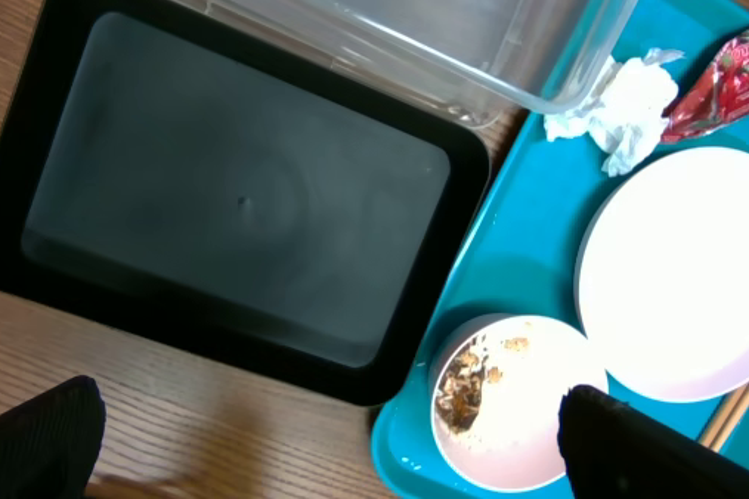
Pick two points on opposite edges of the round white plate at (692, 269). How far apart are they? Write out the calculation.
Real size: about 18.7 cm
Edge pixels: (690, 149), (690, 400)
Size in pixels = 400 - 149 = 251 px
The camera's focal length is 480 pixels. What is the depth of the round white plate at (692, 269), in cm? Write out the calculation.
Distance from the camera = focal length * real size / size in pixels = 480 * 18.7 / 251 = 35.8 cm
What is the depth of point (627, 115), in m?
0.312
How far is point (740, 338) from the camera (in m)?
0.365
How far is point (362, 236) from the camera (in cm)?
32.9
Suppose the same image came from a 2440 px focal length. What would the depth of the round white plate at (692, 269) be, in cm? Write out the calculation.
Distance from the camera = focal length * real size / size in pixels = 2440 * 18.7 / 251 = 181.8 cm
